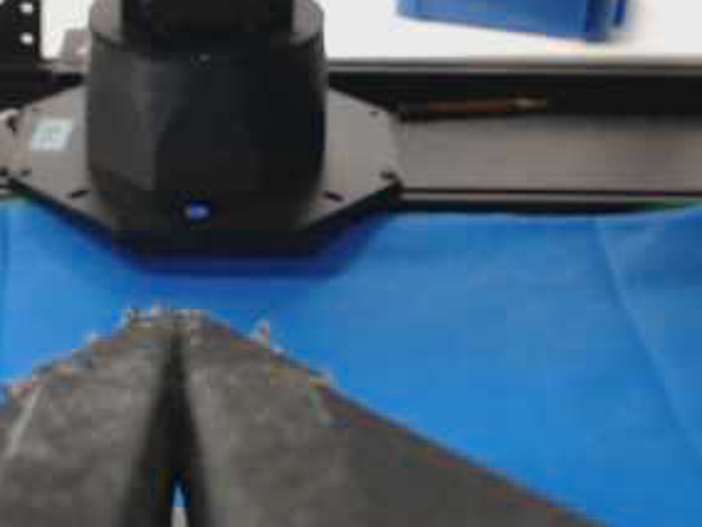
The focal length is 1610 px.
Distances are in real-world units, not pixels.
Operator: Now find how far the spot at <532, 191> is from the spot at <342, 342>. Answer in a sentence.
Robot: The 3D distance between the spot at <342, 342> and the spot at <532, 191> comes to 0.197 m.
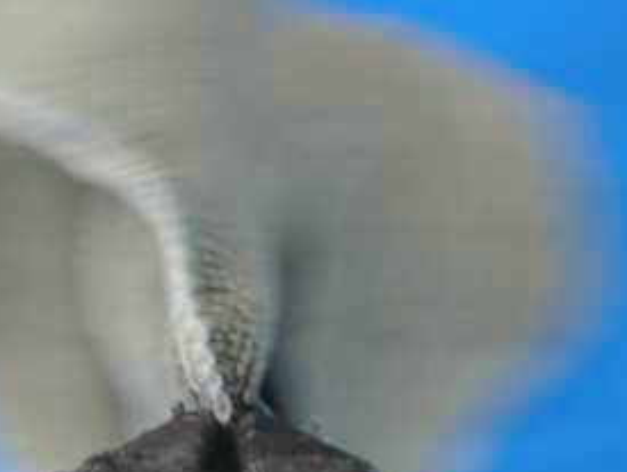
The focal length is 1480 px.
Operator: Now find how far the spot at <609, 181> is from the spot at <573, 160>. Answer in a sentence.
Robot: The 3D distance between the spot at <573, 160> and the spot at <609, 181> comes to 0.015 m.
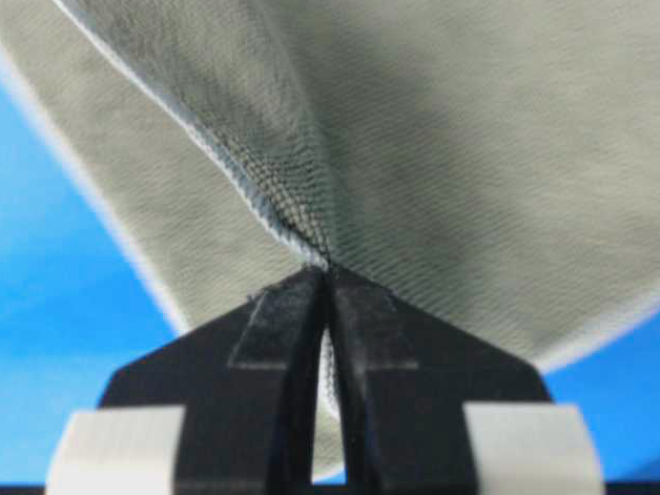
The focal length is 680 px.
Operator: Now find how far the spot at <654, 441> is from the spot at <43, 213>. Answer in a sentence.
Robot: The 3D distance between the spot at <43, 213> and the spot at <654, 441> comes to 0.248 m.
